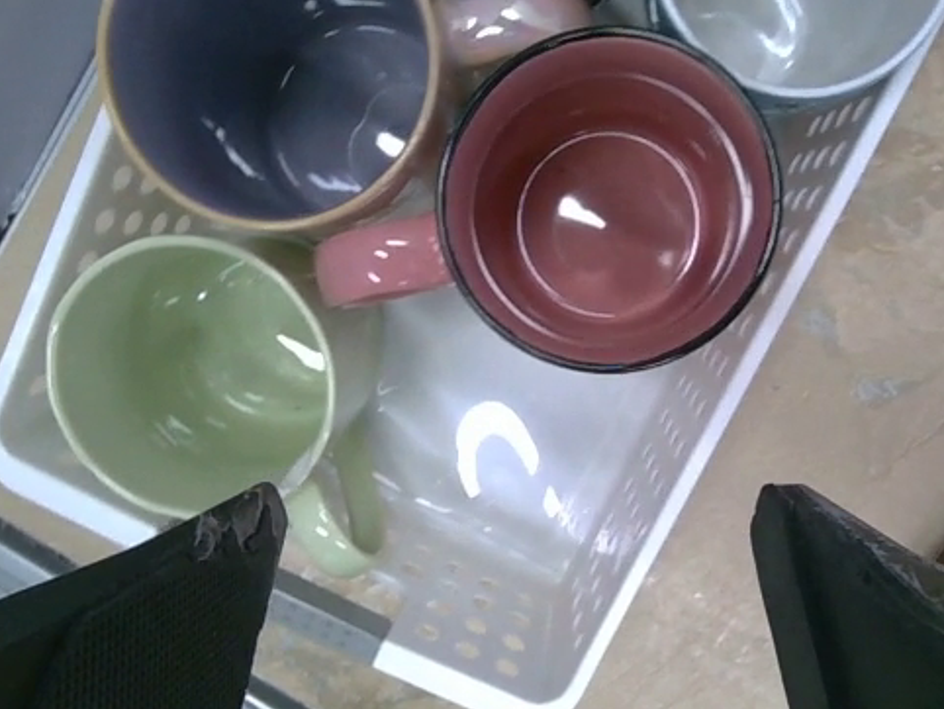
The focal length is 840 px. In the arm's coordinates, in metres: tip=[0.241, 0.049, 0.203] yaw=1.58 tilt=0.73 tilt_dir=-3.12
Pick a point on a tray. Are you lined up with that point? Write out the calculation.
Tray: pixel (541, 459)
Going straight down, the gripper lands at: (565, 374)
Gap right in the picture ≈ -0.009 m
Gap up in the picture ≈ -0.035 m
Picture right, in the arm's axes = (cos(yaw), sin(yaw)) = (cos(1.58), sin(1.58)) = (-0.009, 1.000)
Picture up, in the arm's axes = (-sin(yaw), cos(yaw)) = (-1.000, -0.009)
Move = gap right * picture right + gap up * picture up = -0.009 * (-0.009, 1.000) + (-0.035) * (-1.000, -0.009) = (0.035, -0.009) m
Goal = tip + move = (0.241, 0.049) + (0.035, -0.009) = (0.276, 0.040) m
Distance to move = sqrt(0.035^2 + (-0.009)^2) = 0.036 m
Lined up (within 0.02 m)? 0.036 >= 0.02, so no
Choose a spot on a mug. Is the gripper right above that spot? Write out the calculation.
Mug: pixel (600, 226)
Going straight down, the gripper lands at: (565, 374)
Gap right in the picture ≈ 0.012 m
Gap up in the picture ≈ 0.053 m
Picture right, in the arm's axes = (cos(yaw), sin(yaw)) = (cos(1.58), sin(1.58)) = (-0.009, 1.000)
Picture up, in the arm's axes = (-sin(yaw), cos(yaw)) = (-1.000, -0.009)
Move = gap right * picture right + gap up * picture up = 0.012 * (-0.009, 1.000) + 0.053 * (-1.000, -0.009) = (-0.053, 0.012) m
Goal = tip + move = (0.241, 0.049) + (-0.053, 0.012) = (0.188, 0.061) m
Distance to move = sqrt((-0.053)^2 + 0.012^2) = 0.054 m
Lined up (within 0.02 m)? 0.054 >= 0.02, so no
